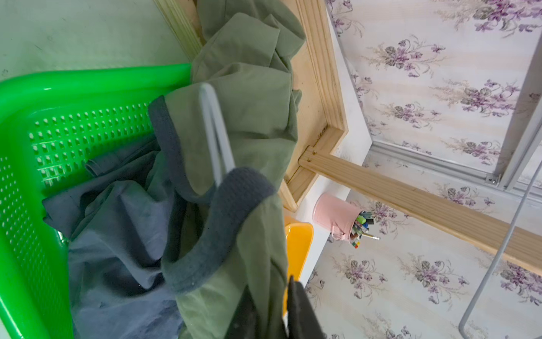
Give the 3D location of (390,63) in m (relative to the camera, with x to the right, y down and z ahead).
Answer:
(0.290, -0.241, 0.603)

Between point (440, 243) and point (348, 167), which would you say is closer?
point (348, 167)

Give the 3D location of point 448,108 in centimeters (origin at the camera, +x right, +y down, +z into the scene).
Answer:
(45.2, -14.7, 64.0)

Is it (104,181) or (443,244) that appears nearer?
(104,181)

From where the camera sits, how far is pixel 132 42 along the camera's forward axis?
27.8 cm

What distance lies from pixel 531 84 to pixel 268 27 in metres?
0.55

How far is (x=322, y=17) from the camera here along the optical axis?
1.394ft

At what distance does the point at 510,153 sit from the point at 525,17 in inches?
16.24

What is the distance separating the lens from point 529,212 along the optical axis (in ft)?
2.41

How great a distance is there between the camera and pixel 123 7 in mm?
261

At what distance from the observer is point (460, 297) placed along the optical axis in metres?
0.74

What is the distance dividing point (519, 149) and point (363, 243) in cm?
50.0

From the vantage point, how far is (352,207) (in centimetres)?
69.1

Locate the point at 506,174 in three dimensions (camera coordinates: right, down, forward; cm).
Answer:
(62.9, 1.1, 67.8)

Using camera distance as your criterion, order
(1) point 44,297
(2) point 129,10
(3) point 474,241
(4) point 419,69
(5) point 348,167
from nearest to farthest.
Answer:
(1) point 44,297
(2) point 129,10
(3) point 474,241
(5) point 348,167
(4) point 419,69

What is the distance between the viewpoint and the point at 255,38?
0.806 feet

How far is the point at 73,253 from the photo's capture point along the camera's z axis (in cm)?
26.7

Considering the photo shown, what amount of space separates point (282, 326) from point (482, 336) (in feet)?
2.94

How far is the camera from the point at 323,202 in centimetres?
72.8

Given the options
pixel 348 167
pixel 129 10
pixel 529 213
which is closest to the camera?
pixel 129 10

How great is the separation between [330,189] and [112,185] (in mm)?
616

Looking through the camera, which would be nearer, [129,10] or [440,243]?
[129,10]

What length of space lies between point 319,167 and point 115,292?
0.41 m
